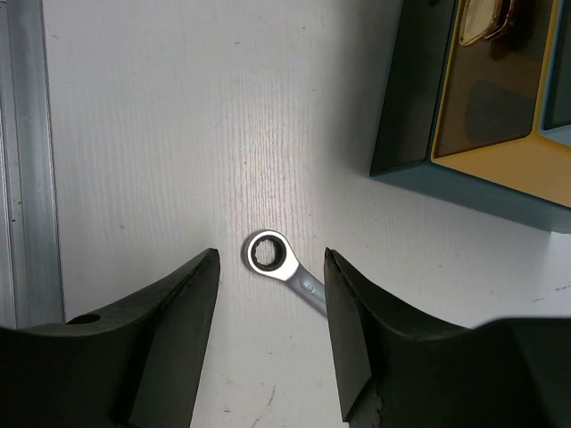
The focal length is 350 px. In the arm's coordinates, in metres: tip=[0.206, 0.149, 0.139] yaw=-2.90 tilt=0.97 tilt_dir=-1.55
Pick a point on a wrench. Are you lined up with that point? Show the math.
Wrench: at (286, 269)
Going straight down, the gripper lands at: (226, 247)
Offset right in the image ≈ 0.047 m
Offset up in the image ≈ -0.018 m
Image right, in the arm's axes = (cos(yaw), sin(yaw)) = (cos(-2.90), sin(-2.90)) = (-0.971, -0.239)
Image up, in the arm's axes = (-sin(yaw), cos(yaw)) = (0.239, -0.971)
Move = offset right × image right + offset up × image up = 0.047 × (-0.971, -0.239) + (-0.018) × (0.239, -0.971) = (-0.050, 0.006) m
Goal = tip + move = (0.206, 0.149) + (-0.050, 0.006) = (0.156, 0.155) m
Distance to move = √((-0.050)² + 0.006²) = 0.050 m
Lined up (within 0.02 m)? 0.050 ≥ 0.02, so no
